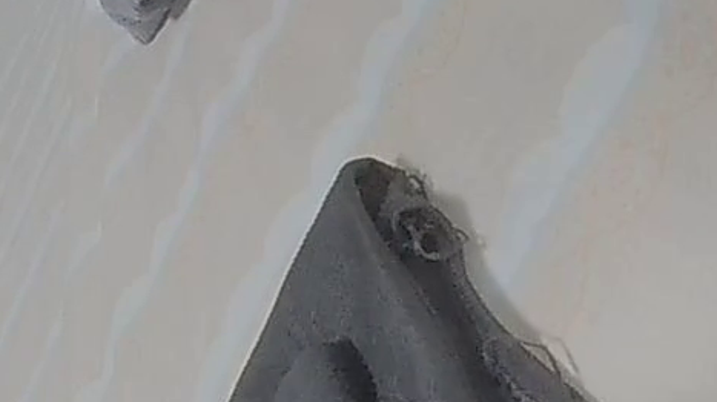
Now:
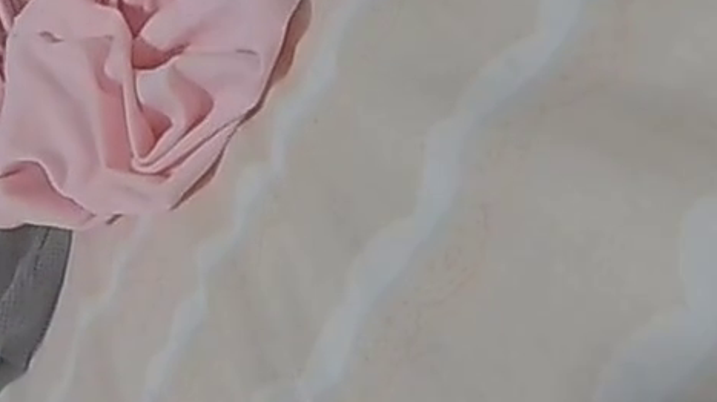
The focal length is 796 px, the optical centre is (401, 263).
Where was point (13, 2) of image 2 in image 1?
out of view
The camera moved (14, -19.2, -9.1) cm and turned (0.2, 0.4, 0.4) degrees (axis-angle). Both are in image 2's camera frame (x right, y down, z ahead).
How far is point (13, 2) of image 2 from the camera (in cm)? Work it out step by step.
Match in image 1: out of view, so can't triangulate
Depth ≈ 37.3 cm
